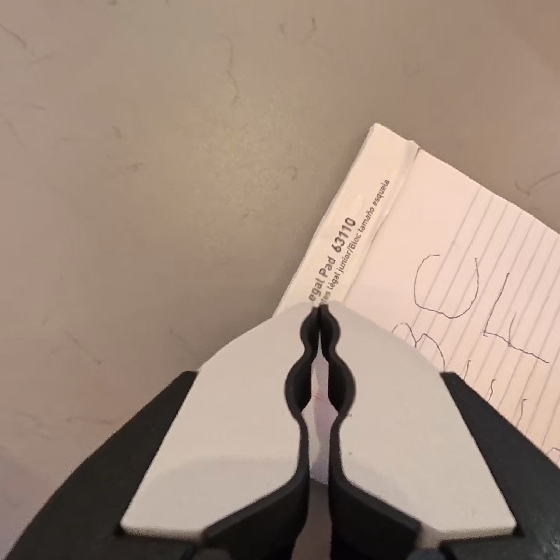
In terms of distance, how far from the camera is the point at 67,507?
6.6cm

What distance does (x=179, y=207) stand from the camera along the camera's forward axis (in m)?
0.154

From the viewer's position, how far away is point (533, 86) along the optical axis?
0.560 ft

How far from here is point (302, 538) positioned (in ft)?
0.450

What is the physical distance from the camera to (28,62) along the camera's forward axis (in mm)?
159

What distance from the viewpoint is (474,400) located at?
0.264 ft

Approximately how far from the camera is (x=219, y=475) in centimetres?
6.9

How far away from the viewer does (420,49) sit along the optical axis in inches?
6.68
